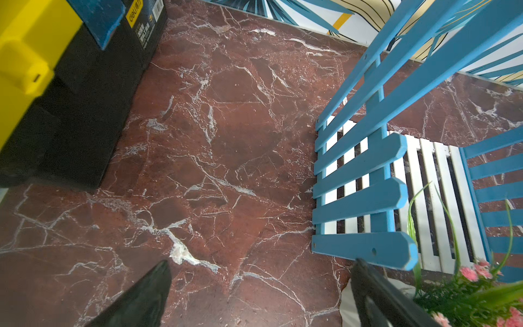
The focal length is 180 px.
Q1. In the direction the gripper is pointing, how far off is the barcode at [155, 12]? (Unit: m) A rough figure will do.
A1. 0.32 m.

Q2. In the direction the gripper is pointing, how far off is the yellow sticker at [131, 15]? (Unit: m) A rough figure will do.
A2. 0.25 m.

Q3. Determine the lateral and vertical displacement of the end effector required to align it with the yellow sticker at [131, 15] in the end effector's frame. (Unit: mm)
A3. 178 mm left, then 144 mm up.

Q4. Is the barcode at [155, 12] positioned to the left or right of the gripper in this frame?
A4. Left.

